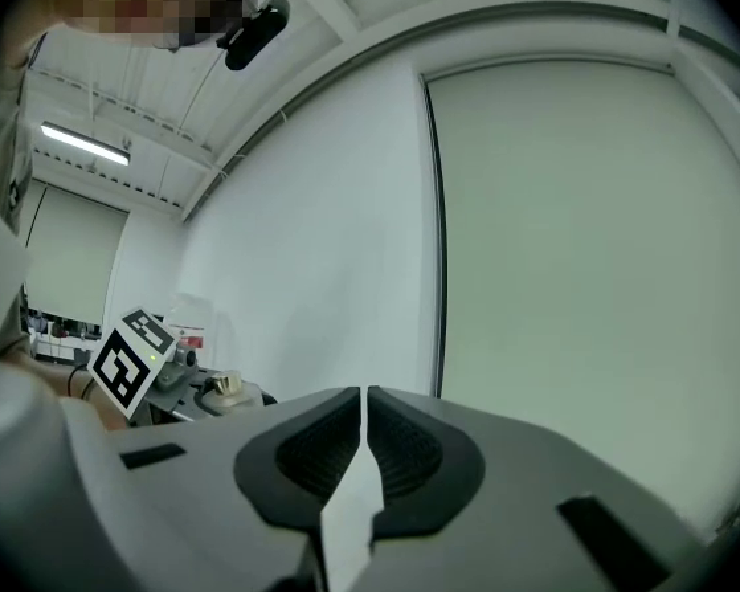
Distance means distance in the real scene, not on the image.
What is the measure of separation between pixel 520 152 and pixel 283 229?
875 millimetres

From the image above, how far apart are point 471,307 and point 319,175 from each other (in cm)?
69.7

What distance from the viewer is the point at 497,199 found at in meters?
0.486

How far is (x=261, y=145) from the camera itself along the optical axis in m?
1.207

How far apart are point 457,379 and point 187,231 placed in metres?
3.817

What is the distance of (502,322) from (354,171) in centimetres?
62.0

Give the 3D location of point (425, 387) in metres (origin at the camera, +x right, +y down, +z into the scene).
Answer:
(0.130, 0.212, 0.437)

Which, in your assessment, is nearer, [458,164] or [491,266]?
[491,266]

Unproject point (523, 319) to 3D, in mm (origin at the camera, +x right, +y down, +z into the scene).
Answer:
(369, 59, 416)

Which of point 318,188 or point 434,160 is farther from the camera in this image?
point 318,188

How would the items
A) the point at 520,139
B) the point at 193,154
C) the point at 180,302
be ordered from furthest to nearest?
the point at 193,154
the point at 180,302
the point at 520,139

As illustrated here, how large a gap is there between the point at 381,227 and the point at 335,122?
677 mm

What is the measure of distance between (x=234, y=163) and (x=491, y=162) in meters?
2.127

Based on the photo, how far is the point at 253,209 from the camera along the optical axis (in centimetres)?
94.5

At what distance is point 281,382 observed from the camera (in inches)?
22.85

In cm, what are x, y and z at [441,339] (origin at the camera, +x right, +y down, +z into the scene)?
(18.5, 11.3, 50.0)

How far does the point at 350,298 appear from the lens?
1.655ft

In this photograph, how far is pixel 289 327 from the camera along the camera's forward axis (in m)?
0.604

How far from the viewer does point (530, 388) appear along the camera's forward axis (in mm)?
378

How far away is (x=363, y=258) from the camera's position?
50.5cm

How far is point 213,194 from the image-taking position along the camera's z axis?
5.761 feet

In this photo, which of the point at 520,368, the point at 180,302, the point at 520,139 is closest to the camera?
the point at 520,368
